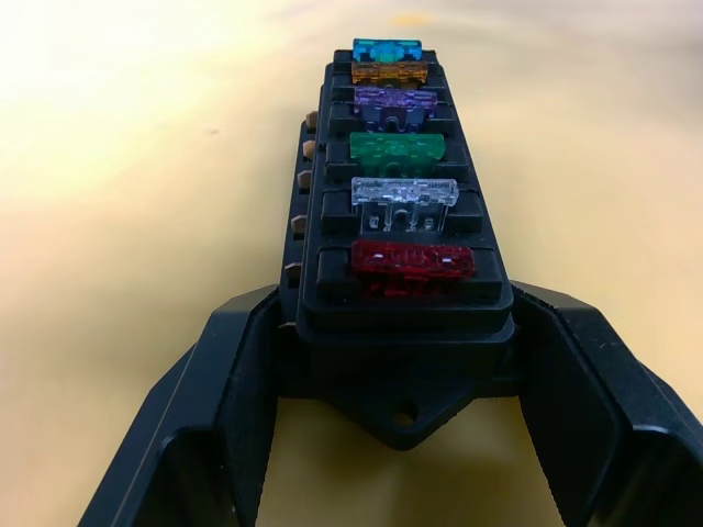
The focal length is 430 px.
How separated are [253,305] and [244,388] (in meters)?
0.017

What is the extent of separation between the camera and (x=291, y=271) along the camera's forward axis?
0.312 feet

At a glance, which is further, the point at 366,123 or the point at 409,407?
the point at 366,123

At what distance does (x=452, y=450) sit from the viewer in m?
0.087

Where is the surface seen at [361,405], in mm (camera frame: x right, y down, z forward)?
(1, 26, 79)

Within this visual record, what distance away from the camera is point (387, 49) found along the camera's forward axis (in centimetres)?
13.9

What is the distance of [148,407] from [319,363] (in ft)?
0.095

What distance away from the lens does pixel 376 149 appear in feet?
0.329

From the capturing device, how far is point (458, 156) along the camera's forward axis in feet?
0.346

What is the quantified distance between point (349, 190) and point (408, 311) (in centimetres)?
3.3

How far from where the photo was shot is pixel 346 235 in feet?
0.285

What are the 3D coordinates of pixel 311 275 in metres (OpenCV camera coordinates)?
(-0.008, 0.002, 0.079)

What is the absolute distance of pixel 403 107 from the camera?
4.45 inches

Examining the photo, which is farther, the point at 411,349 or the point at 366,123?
the point at 366,123

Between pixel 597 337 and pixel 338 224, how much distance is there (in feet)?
0.160

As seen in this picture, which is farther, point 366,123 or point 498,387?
point 366,123

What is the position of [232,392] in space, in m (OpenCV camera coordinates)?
(-0.017, 0.018, 0.060)

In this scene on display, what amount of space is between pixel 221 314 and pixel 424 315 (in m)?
0.035

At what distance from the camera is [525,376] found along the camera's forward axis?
83 millimetres

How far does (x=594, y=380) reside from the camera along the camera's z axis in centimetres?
6.1

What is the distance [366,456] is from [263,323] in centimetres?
3.5
